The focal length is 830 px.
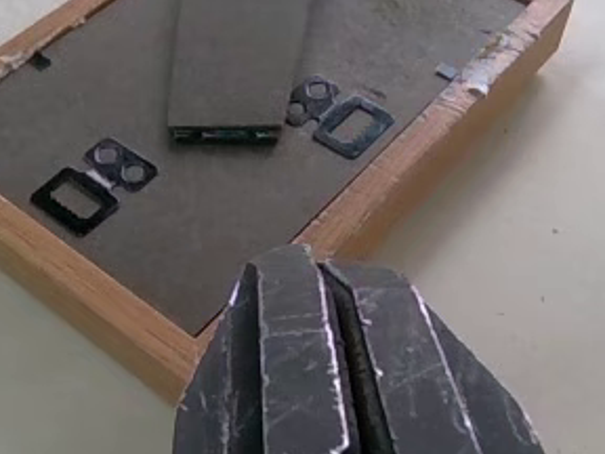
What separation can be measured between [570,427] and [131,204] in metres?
0.114

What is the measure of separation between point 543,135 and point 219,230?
0.364ft

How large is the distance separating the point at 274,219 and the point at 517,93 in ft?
0.331

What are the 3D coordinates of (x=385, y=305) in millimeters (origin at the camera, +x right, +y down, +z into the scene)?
(8, 8, 80)

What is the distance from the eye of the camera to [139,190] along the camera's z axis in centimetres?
19.8

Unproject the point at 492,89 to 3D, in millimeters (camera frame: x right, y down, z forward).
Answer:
(52, -38, 232)

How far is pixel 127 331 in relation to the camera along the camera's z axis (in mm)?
172

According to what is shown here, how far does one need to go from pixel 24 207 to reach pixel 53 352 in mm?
35

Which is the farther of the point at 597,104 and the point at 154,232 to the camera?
the point at 597,104

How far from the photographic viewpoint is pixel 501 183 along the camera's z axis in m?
0.235

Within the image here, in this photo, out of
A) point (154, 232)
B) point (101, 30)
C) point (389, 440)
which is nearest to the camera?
point (389, 440)

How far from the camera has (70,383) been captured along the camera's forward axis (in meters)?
0.188

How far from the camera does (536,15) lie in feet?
0.814

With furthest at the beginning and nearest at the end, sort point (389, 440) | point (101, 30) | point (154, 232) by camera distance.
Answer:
point (101, 30)
point (154, 232)
point (389, 440)

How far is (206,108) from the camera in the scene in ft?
0.691

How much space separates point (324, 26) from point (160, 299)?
10.2 centimetres

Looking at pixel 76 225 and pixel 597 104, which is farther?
pixel 597 104

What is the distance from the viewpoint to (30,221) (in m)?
0.190

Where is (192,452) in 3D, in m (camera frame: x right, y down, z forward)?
(-0.009, 0.018, 0.066)

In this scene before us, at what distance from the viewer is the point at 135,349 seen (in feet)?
0.568

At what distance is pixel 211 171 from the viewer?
0.663 ft
